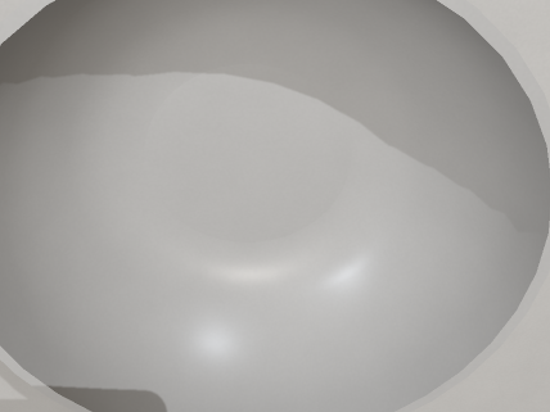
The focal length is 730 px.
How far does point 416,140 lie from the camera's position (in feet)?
0.63

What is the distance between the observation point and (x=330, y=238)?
0.22m

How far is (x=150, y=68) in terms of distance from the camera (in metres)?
0.18

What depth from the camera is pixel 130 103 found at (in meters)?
0.19

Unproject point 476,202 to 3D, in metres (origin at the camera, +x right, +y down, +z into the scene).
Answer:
(0.052, -0.001, 0.189)

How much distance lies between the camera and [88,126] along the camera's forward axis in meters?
0.19

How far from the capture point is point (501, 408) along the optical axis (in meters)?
0.27

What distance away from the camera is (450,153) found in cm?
18.9

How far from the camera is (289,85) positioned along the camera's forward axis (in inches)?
7.43

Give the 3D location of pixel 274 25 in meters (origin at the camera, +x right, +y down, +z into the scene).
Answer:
(0.000, -0.044, 0.177)

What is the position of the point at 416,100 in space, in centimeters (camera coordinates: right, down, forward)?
(3.6, -2.7, 18.5)

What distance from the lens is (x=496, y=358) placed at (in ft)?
0.84

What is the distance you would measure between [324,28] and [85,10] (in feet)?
0.19
